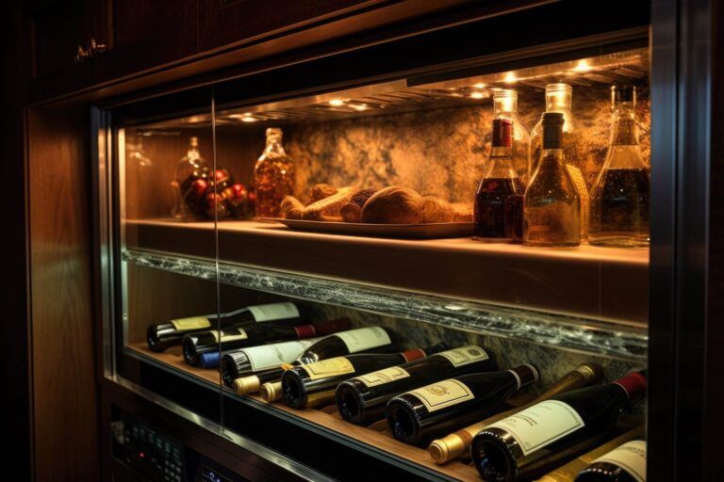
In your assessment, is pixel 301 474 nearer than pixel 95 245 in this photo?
Yes

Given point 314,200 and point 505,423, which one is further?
point 314,200

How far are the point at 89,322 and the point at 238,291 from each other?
668mm

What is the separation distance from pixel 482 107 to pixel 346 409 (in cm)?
57

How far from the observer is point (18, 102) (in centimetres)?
163

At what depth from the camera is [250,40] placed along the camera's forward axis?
946 millimetres

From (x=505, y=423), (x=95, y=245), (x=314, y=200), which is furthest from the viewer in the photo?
(x=95, y=245)

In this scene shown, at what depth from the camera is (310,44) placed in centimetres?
94

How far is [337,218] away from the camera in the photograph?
1112 mm

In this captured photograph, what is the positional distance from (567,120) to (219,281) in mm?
713

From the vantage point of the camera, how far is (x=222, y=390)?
1259 millimetres

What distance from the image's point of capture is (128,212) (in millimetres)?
1614

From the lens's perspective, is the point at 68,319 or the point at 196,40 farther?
the point at 68,319

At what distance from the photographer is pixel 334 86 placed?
38.9 inches

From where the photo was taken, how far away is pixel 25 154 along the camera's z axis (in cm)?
160

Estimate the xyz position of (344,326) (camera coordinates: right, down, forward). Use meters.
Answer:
(-0.04, 0.18, 1.40)

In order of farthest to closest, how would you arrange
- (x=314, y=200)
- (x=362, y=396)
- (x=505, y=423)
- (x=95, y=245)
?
1. (x=95, y=245)
2. (x=314, y=200)
3. (x=362, y=396)
4. (x=505, y=423)

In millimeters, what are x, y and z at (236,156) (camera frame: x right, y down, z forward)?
(-248, -166, 1285)

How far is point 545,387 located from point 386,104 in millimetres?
570

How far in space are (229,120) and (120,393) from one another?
2.55 ft

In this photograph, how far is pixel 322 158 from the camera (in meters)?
1.47

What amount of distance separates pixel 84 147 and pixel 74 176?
0.08 m

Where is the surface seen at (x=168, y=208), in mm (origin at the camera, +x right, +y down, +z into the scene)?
(-466, -78, 1569)
